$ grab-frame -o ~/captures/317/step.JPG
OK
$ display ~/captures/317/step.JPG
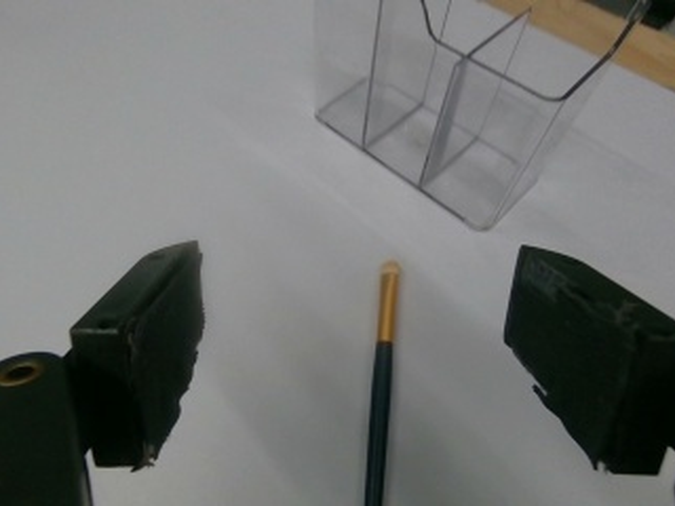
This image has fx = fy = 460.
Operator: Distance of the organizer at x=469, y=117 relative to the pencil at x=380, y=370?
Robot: Estimated: 11.5 cm.
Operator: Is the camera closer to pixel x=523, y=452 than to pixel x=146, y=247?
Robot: Yes.
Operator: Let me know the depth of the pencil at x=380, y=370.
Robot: Depth: 19.8 cm.
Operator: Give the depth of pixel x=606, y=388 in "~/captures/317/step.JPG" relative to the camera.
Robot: Maybe 7.4 cm.
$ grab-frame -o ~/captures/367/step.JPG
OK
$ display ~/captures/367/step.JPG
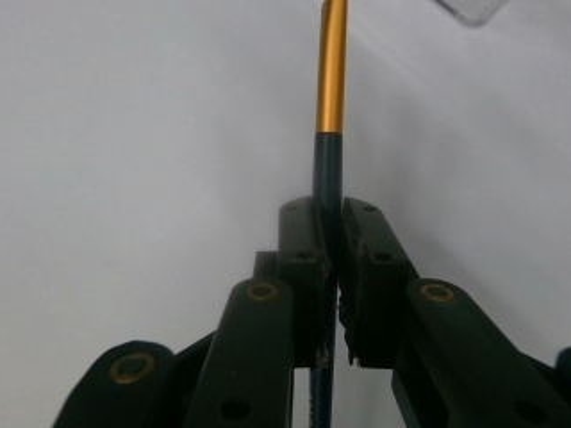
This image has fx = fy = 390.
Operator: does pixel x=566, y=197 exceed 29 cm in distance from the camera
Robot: No.
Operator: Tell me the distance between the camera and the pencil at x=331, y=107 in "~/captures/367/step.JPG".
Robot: Maybe 8.4 cm.
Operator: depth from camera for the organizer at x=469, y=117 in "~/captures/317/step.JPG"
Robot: That's 20.1 cm.
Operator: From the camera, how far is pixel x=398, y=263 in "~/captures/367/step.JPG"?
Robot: Around 7.4 cm.
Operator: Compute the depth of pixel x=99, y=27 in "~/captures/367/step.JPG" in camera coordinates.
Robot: 17.9 cm from the camera.
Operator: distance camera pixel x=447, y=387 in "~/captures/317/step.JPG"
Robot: Pixel x=447, y=387 in "~/captures/317/step.JPG" sits about 20.0 cm away.
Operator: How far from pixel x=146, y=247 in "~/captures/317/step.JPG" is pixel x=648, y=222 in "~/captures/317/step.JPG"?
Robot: About 26.4 cm.
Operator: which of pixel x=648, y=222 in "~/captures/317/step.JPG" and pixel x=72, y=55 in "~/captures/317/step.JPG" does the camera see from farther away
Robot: It would be pixel x=72, y=55 in "~/captures/317/step.JPG".
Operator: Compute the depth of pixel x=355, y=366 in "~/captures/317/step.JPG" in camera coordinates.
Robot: Depth: 20.3 cm.
